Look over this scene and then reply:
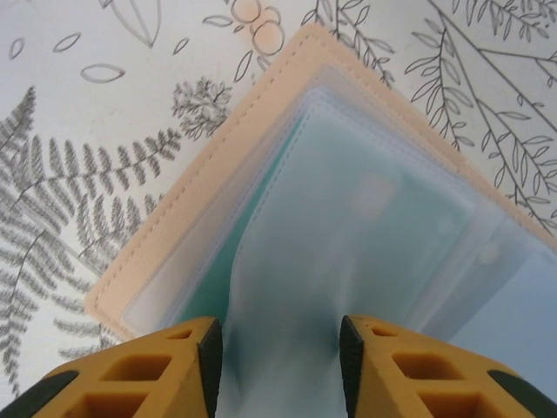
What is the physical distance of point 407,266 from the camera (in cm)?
9.8

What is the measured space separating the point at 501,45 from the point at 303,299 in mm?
92

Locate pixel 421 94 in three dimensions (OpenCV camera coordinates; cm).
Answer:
(4.1, -3.3, 9.9)

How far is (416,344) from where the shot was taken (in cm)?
7.3

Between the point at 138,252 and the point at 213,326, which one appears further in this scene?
the point at 138,252

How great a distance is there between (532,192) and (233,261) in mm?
91

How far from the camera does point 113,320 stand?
10.7 centimetres

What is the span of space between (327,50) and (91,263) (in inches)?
3.78

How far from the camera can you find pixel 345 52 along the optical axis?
0.324ft

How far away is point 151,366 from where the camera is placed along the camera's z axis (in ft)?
0.237

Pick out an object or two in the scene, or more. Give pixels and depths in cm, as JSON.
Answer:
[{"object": "credit card", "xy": [203, 292], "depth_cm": 10.5}, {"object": "card holder", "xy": [200, 166], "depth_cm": 10.3}]

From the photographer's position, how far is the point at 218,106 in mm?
101

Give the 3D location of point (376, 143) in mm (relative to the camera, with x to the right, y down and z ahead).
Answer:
(27, -18, 97)

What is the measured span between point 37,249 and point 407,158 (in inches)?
4.54

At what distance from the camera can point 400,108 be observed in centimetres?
10.0

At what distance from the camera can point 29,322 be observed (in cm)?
10.8
